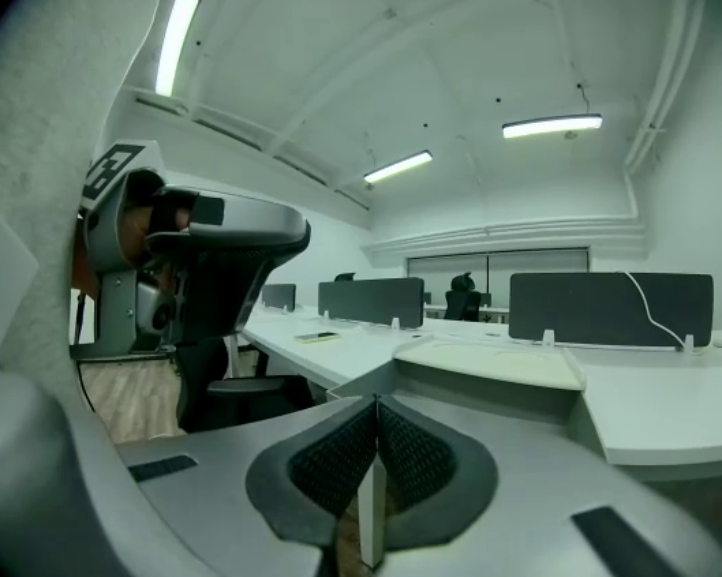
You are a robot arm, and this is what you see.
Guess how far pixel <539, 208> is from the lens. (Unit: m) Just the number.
2.44
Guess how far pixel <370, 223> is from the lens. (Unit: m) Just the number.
5.07
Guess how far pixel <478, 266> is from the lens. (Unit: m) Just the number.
3.68
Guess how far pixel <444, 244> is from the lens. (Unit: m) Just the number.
3.79
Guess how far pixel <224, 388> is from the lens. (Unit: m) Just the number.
0.51
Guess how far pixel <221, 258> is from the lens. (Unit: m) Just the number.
0.12
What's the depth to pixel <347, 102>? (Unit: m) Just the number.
2.30
